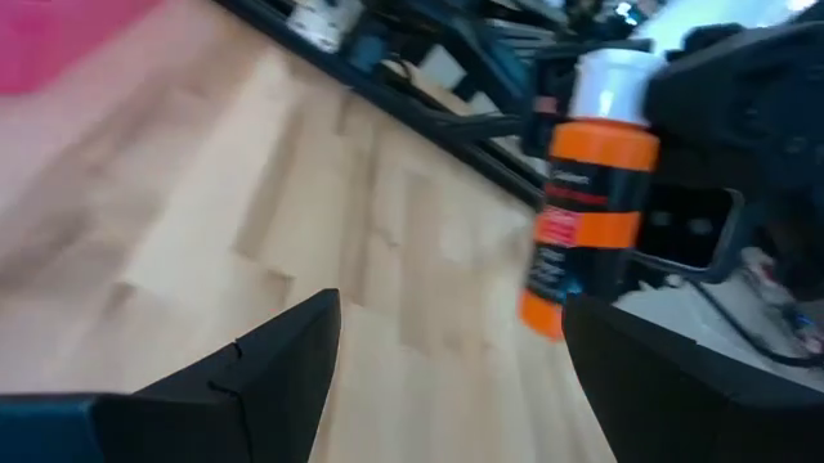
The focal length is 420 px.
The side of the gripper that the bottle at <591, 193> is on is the right.
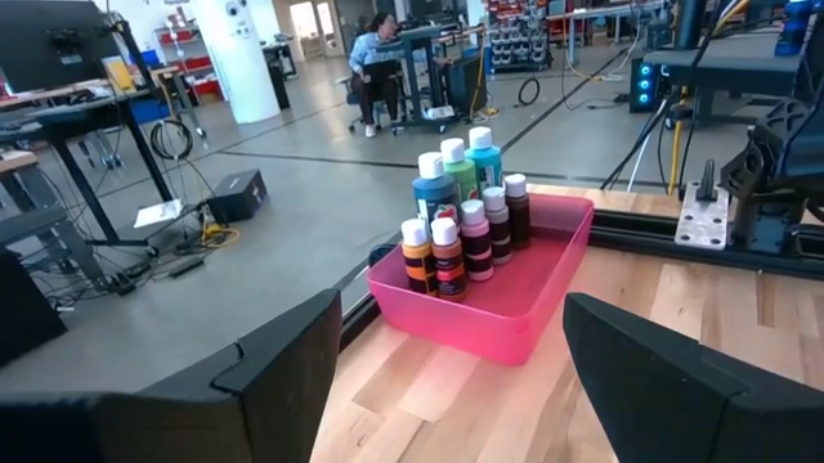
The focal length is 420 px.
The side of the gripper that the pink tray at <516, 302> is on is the right.
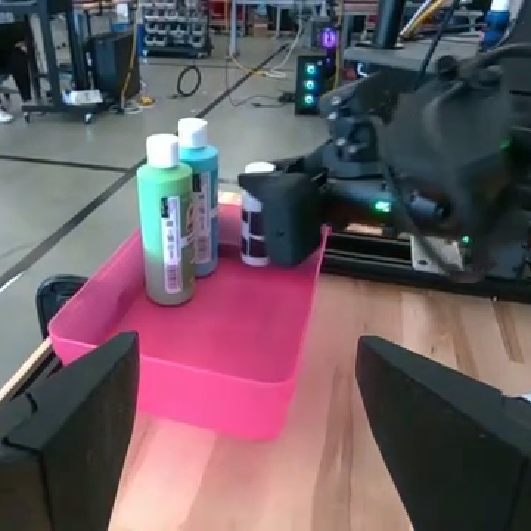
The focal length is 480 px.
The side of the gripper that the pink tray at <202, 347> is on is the left.
